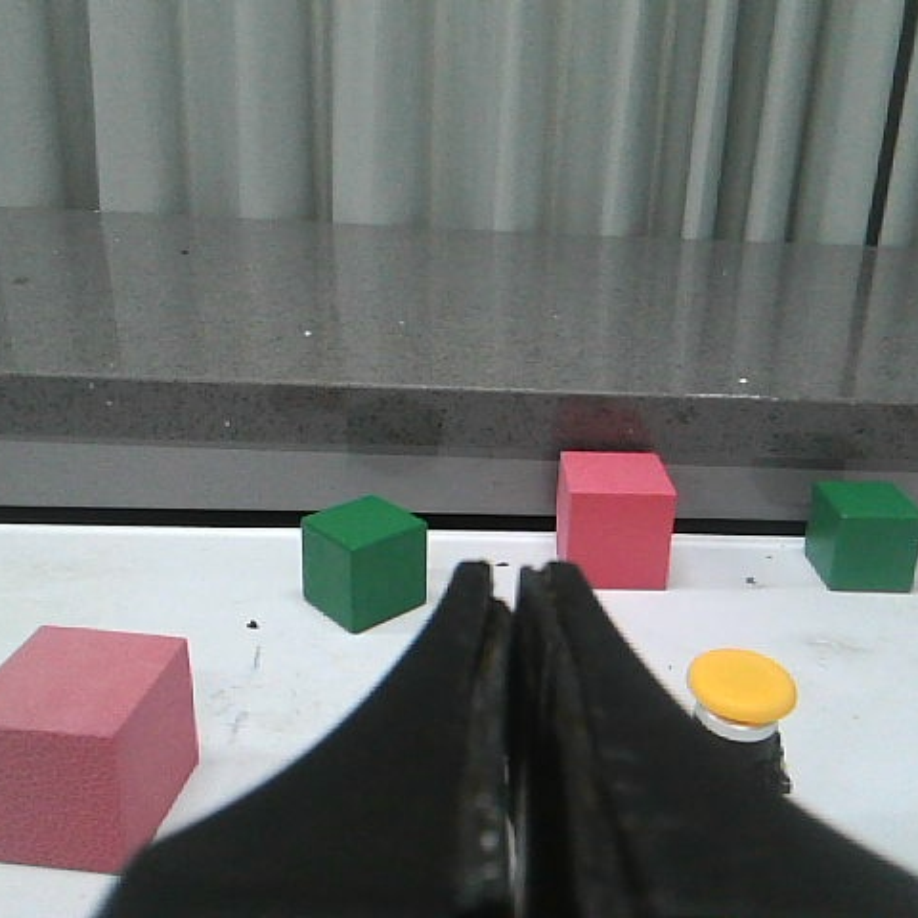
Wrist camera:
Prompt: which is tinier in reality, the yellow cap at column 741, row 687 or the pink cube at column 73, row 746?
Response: the yellow cap

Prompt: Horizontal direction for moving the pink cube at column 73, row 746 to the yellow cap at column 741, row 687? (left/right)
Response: right

